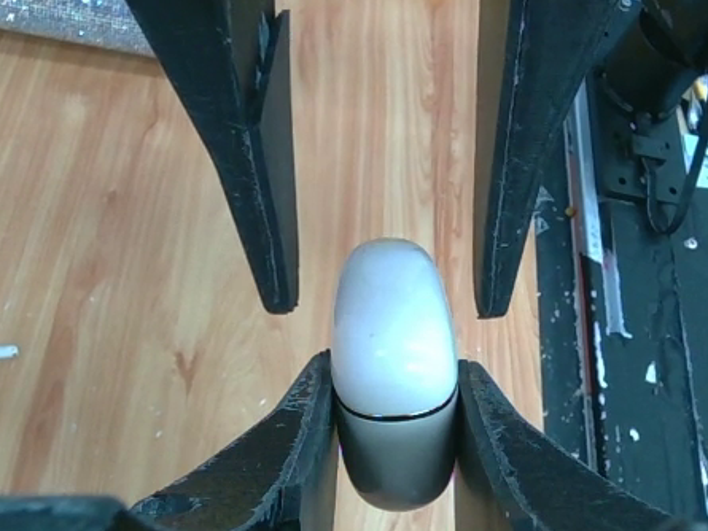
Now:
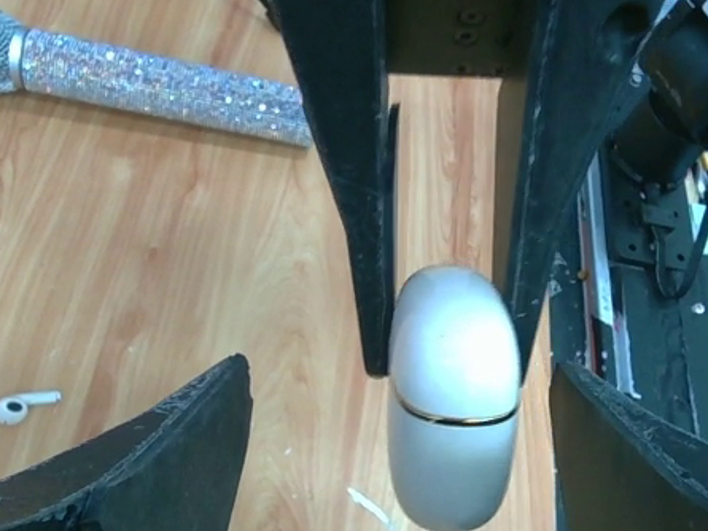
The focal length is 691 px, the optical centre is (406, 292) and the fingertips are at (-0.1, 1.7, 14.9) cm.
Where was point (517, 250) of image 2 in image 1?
[500, 178]
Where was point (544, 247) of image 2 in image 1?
[529, 175]
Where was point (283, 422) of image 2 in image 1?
[257, 371]
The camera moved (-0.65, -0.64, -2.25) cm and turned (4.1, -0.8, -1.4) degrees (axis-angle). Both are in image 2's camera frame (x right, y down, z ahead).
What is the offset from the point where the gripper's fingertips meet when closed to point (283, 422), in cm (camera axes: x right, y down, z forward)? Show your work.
Same point in image 1: (257, 371)
Lens distortion: small
Corrected for the turn = (257, 371) rotated by (-4.1, 0.8, 1.4) degrees = (263, 418)
Disparity in x = 263 − 283 = -20 px
Pixels from centre = 263 − 406 = -143 px
Depth = (focal length × move right − pixels from centre × move ahead) / disparity = (691 × (-0.65) − (-143) × (-2.25)) / (-20) = (-449.15 − 321.75) / (-20) = -770.9 / (-20) = 38.5 cm
Right of the camera = (x − centre x) × depth / focal length = (283 − 406) × 38.5 / 691 = -6.9 cm
Down from the camera = (y − centre y) × depth / focal length = (422 − 292) × 38.5 / 691 = 7.2 cm
Offset = (right, down, depth) − fingertips = (-6.9, 7.2, 38.5) − (-0.1, 1.7, 14.9) = (-6.8, 5.5, 23.6) cm
Is that point where the fingertips would close? no
